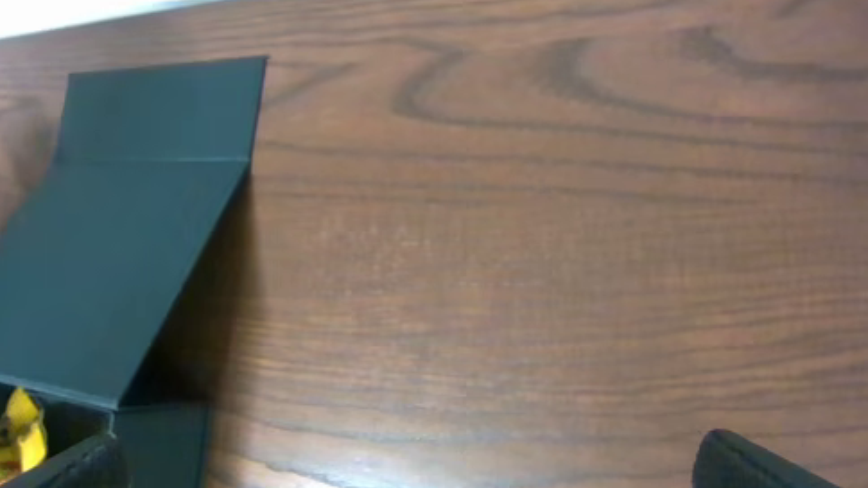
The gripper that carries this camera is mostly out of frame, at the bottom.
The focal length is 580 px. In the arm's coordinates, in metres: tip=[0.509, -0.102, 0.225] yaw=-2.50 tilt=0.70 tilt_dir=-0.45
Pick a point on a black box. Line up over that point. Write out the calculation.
Black box: pixel (47, 322)
Going straight down, the gripper lands at: (563, 402)
Offset right in the image ~ -0.310 m
Offset up in the image ~ 0.046 m
Image right, in the arm's axes = (cos(yaw), sin(yaw)) = (cos(-2.50), sin(-2.50)) = (-0.801, -0.598)
Image up, in the arm's axes = (-sin(yaw), cos(yaw)) = (0.598, -0.801)
Move = offset right * image right + offset up * image up = -0.310 * (-0.801, -0.598) + 0.046 * (0.598, -0.801) = (0.276, 0.149) m
Target = tip + move = (0.509, -0.102) + (0.276, 0.149) = (0.785, 0.047) m
Distance to move = sqrt(0.276**2 + 0.149**2) = 0.314 m
Lined up already (within 0.02 m)? 0.314 >= 0.02, so no
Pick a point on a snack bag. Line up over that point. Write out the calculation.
Snack bag: pixel (8, 454)
Going straight down, the gripper lands at: (563, 402)
Offset right in the image ~ -0.377 m
Offset up in the image ~ -0.044 m
Image right, in the arm's axes = (cos(yaw), sin(yaw)) = (cos(-2.50), sin(-2.50)) = (-0.801, -0.598)
Image up, in the arm's axes = (-sin(yaw), cos(yaw)) = (0.598, -0.801)
Move = offset right * image right + offset up * image up = -0.377 * (-0.801, -0.598) + (-0.044) * (0.598, -0.801) = (0.276, 0.261) m
Target = tip + move = (0.509, -0.102) + (0.276, 0.261) = (0.785, 0.159) m
Distance to move = sqrt(0.276**2 + 0.261**2) = 0.380 m
Lined up already (within 0.02 m)? 0.380 >= 0.02, so no
